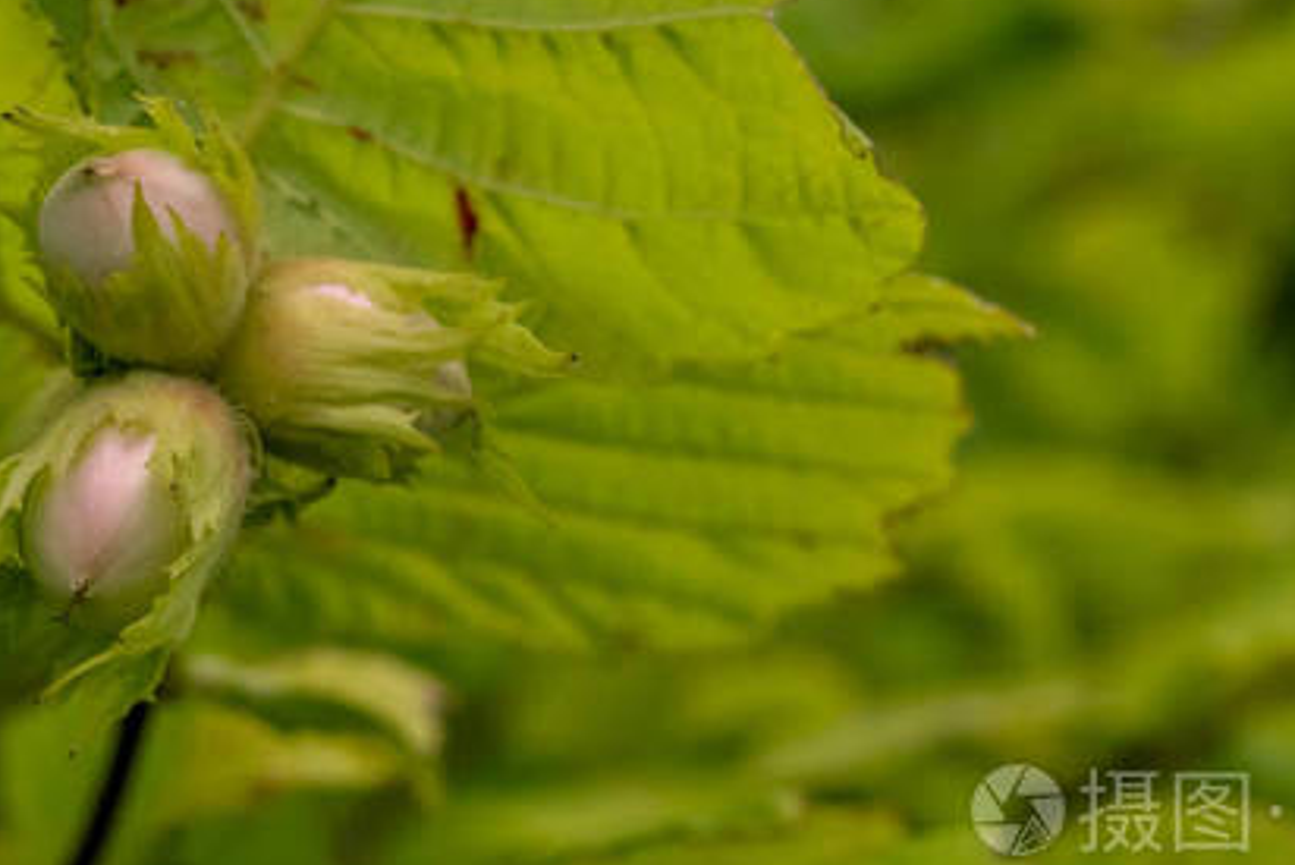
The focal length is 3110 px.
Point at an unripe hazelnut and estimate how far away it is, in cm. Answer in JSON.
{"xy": [133, 495], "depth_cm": 22.2}
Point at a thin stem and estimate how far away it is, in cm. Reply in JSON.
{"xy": [108, 800], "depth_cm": 28.1}
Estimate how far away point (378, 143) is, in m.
0.253
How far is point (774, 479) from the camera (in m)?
0.292
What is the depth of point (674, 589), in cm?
29.4
